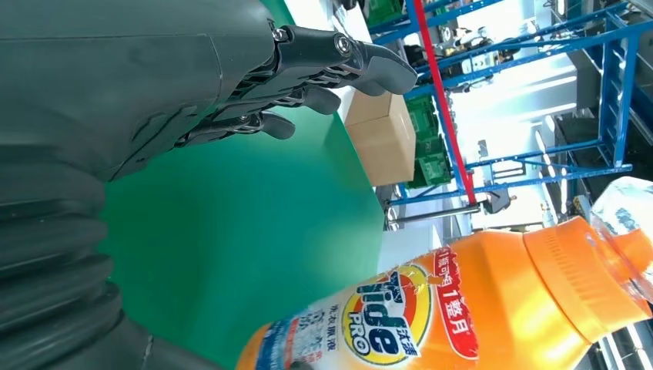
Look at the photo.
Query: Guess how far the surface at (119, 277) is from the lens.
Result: Approximately 27.1 centimetres.
